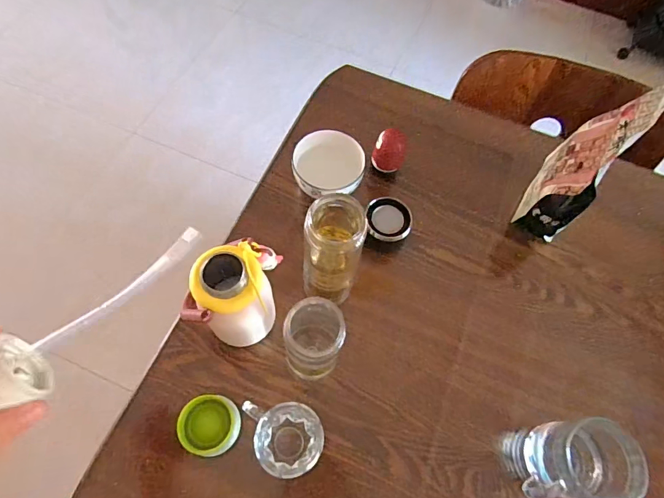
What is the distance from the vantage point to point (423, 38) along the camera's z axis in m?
2.420

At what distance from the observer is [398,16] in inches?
94.17

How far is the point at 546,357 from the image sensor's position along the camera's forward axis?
24.10 inches

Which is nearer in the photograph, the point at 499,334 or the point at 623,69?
the point at 499,334

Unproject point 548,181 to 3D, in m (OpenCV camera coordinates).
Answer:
(0.325, -0.101, 0.623)

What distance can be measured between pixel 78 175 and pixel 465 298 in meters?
1.502

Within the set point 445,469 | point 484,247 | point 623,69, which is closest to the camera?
point 445,469

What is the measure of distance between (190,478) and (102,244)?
1.110m

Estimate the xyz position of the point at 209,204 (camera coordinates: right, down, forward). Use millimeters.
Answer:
(-424, -154, 1441)

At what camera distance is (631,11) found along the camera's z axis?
197.7 centimetres

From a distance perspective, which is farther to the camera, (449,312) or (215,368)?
(449,312)

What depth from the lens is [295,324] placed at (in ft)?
1.811

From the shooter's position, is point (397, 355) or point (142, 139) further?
point (142, 139)

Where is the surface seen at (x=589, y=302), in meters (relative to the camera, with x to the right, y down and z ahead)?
(0.391, 0.081, 0.632)

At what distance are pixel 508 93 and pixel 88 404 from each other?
135.1cm

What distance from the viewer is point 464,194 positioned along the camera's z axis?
696mm

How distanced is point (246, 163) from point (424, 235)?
0.996 m

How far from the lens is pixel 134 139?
1.738 metres

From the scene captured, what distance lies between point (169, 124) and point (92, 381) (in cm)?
110.3

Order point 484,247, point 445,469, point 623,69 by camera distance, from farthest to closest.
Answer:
point 623,69 > point 484,247 > point 445,469

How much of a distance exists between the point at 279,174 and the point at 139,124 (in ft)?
4.653

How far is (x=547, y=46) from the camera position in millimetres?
2225

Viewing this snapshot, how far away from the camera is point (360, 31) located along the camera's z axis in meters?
2.466
